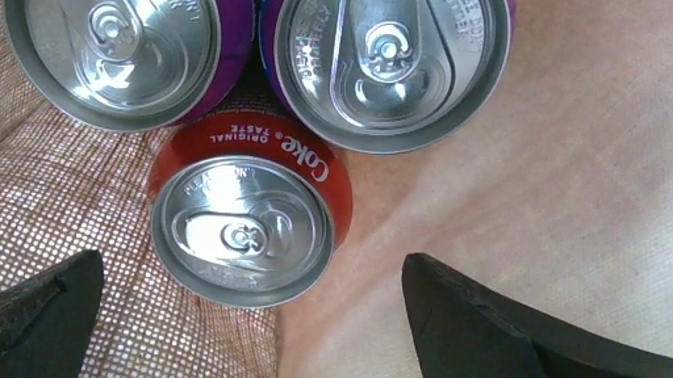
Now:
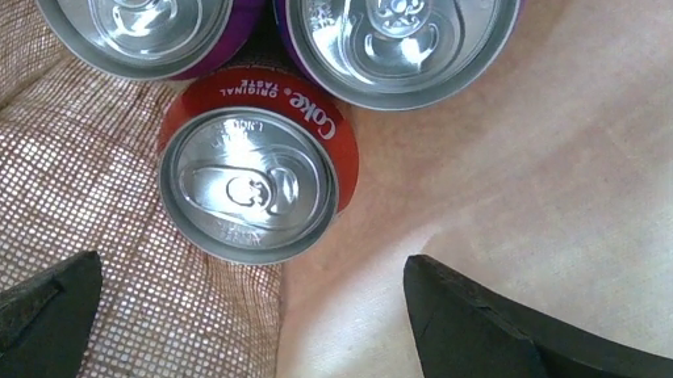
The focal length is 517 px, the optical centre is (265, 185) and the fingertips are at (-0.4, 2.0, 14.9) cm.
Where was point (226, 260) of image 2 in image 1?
[218, 302]
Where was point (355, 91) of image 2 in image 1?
[348, 135]
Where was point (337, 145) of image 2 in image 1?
[330, 186]
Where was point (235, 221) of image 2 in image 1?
[231, 265]
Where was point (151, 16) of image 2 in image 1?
[136, 68]
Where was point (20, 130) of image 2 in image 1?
[3, 181]
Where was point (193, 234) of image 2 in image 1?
[187, 278]
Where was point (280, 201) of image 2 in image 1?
[276, 244]
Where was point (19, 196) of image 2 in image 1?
[5, 235]
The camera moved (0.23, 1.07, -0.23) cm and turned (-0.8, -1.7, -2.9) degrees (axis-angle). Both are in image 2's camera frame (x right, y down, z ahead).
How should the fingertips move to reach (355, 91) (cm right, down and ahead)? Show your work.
In image 1: (348, 135)
Lens distortion: small
Corrected for the turn = (348, 135) rotated by (0.8, 1.7, 2.9) degrees = (367, 132)
Shift in y = 132 - 91 = 41 px
Pixels from centre = 132 - 185 = -53 px
Depth = (focal length * move down - pixels from centre * move ahead) / shift = (517 * 1.07 - (-53) * (-0.23)) / 41 = (553.19 - 12.19) / 41 = 541 / 41 = 13.2 cm
Right of the camera = (x - centre x) * depth / focal length = (355 - 265) * 13.2 / 517 = 2.3 cm
Down from the camera = (y - centre y) * depth / focal length = (91 - 185) * 13.2 / 517 = -2.4 cm
From the fingertips = (right, down, depth) - fingertips = (2.3, -2.4, 13.2) - (-0.4, 2.0, 14.9) = (2.7, -4.4, -1.7) cm
If I closed now, would that point be between the fingertips? no
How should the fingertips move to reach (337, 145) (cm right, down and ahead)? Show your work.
In image 1: (330, 186)
Lens distortion: small
Corrected for the turn = (330, 186) rotated by (0.8, 1.7, 2.9) degrees = (346, 182)
Shift in y = 182 - 145 = 37 px
Pixels from centre = 182 - 185 = -3 px
Depth = (focal length * move down - pixels from centre * move ahead) / shift = (517 * 1.07 - (-3) * (-0.23)) / 37 = (553.19 - 0.69) / 37 = 552.5 / 37 = 14.9 cm
Right of the camera = (x - centre x) * depth / focal length = (337 - 265) * 14.9 / 517 = 2.1 cm
Down from the camera = (y - centre y) * depth / focal length = (145 - 185) * 14.9 / 517 = -1.2 cm
From the fingertips = (right, down, depth) - fingertips = (2.1, -1.2, 14.9) - (-0.4, 2.0, 14.9) = (2.5, -3.2, 0.0) cm
If I closed now, would that point be between the fingertips? no
